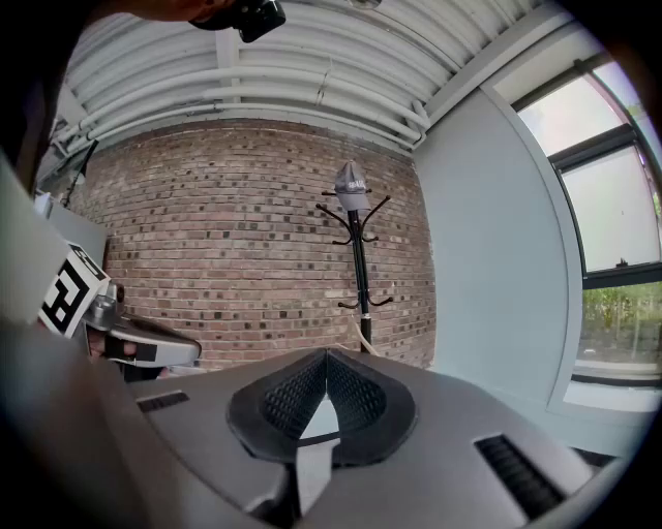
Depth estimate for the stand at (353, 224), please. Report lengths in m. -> 0.789 m
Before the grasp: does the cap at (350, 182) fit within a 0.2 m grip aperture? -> yes
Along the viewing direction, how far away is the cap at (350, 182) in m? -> 0.606 m
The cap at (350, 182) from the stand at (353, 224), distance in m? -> 0.231 m
